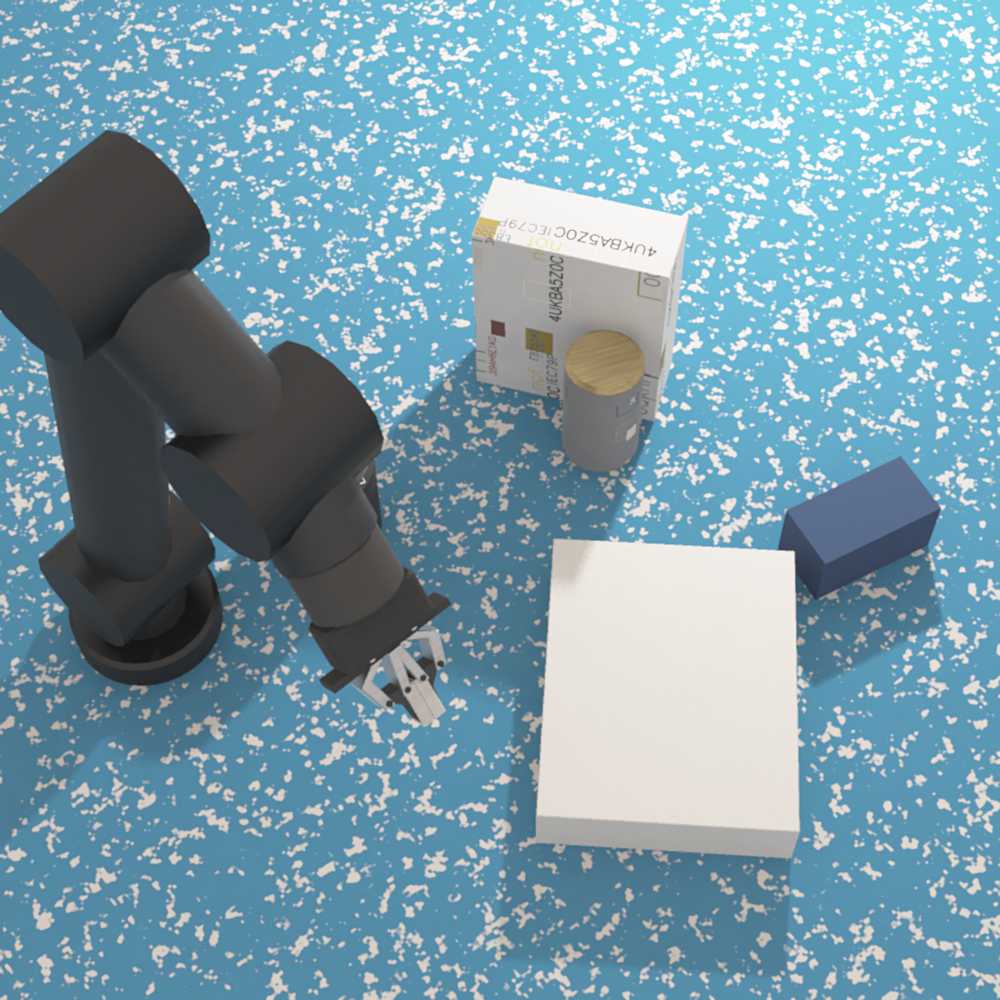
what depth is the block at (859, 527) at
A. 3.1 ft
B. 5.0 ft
B.

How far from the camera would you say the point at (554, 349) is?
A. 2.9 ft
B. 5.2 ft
B.

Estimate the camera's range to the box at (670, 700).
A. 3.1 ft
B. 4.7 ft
B.

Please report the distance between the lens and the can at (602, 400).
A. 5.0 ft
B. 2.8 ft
A.

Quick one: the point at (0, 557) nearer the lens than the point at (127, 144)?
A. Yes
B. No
B.

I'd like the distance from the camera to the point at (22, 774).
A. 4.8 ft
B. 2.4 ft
A.

